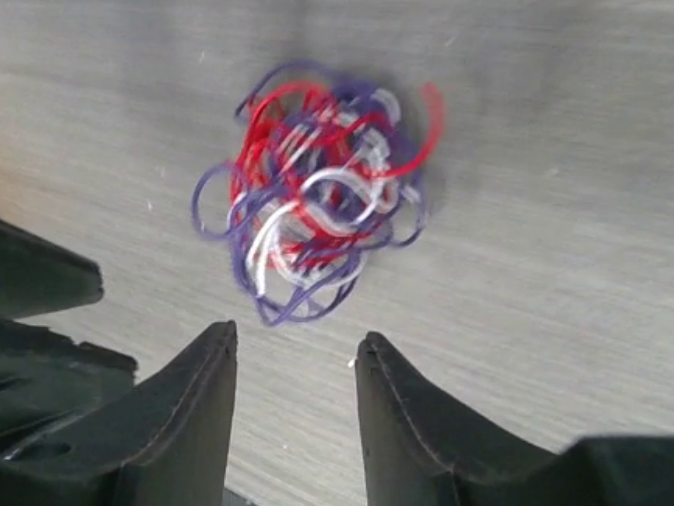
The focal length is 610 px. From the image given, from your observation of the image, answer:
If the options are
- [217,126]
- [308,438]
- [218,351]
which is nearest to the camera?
[218,351]

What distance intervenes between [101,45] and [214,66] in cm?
6.6

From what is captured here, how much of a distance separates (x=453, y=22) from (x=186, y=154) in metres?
0.135

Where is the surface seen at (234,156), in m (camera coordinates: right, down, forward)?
(-0.044, -0.041, 0.262)

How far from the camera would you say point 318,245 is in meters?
0.198

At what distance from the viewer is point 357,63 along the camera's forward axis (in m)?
0.217

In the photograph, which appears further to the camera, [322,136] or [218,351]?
[322,136]

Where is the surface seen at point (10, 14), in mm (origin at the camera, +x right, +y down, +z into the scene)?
(-165, -120, 300)

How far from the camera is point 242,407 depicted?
1.067 feet

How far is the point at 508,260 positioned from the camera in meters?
0.217

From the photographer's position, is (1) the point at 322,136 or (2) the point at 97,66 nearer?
(1) the point at 322,136

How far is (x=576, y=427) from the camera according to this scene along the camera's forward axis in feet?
0.751

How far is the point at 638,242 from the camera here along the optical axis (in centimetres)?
19.3

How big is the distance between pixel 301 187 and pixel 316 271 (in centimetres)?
3.5

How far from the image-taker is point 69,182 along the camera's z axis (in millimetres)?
327

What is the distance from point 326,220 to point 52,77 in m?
0.196

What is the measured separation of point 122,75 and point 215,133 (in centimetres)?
5.7

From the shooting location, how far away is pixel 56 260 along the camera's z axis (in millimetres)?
199

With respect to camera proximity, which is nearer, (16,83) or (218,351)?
(218,351)

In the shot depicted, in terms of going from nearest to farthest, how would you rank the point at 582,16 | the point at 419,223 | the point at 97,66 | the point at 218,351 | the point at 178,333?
the point at 218,351 < the point at 582,16 < the point at 419,223 < the point at 97,66 < the point at 178,333

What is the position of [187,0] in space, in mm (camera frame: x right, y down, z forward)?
(-60, -101, 243)

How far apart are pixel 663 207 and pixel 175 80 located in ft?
0.636

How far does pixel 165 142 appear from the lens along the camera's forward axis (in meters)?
0.279
